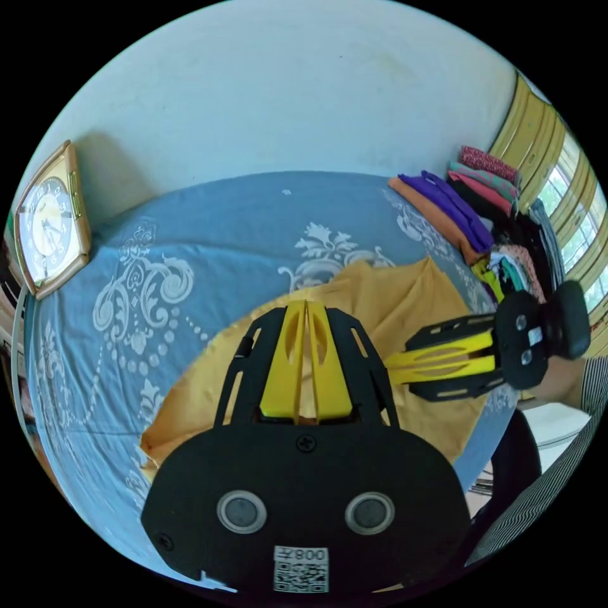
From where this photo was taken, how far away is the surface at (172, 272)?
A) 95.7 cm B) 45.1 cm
B) 45.1 cm
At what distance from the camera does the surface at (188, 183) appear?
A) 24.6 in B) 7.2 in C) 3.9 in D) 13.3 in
A) 24.6 in
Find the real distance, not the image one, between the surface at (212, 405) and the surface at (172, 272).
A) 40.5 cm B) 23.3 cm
A) 40.5 cm
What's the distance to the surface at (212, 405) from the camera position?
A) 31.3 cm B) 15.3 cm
A) 31.3 cm
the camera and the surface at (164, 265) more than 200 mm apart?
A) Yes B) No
A) Yes
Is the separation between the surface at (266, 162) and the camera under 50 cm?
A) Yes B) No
B) No
